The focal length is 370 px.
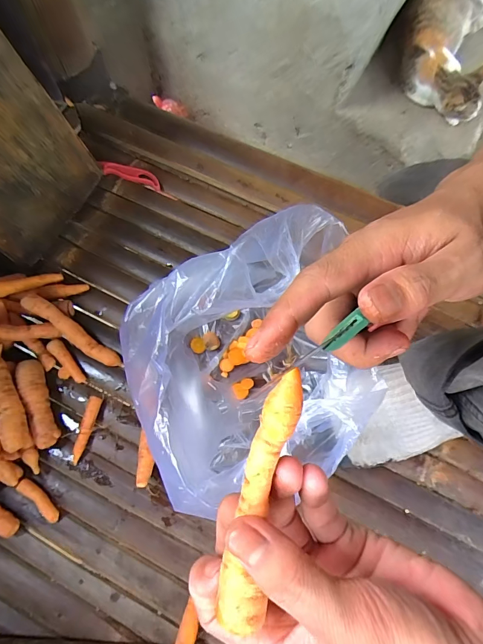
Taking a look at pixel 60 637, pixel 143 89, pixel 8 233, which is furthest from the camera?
pixel 143 89

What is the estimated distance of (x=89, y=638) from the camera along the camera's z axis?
1.046 feet

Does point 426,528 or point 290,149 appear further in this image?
point 290,149

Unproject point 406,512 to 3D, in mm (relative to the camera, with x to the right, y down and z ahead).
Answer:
(160, 185, 357)

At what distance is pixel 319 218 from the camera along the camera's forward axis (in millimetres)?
337

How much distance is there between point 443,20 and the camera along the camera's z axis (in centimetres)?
86.9

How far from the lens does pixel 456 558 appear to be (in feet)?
1.125

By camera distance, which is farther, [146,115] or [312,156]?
[312,156]

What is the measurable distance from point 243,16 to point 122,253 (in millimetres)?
693

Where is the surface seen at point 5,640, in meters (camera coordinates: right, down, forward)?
(-0.195, 0.264, 0.305)

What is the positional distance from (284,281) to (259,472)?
8.78 inches

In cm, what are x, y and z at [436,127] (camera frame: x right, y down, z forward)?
(46.9, -46.6, 88.3)

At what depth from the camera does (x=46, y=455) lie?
0.370 meters

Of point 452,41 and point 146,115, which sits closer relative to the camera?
point 146,115

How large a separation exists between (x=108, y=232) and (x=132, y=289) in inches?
3.30

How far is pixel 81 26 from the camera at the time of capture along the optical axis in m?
0.458

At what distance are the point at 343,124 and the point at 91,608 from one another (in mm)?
985

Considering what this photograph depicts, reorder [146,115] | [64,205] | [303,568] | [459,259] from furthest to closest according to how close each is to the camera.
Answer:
[146,115], [64,205], [459,259], [303,568]

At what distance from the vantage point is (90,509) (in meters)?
0.354

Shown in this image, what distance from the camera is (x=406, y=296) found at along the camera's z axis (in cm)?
14.9

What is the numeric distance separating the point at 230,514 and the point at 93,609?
0.257 m

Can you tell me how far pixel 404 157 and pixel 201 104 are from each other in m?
0.591

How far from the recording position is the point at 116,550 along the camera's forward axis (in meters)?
0.341
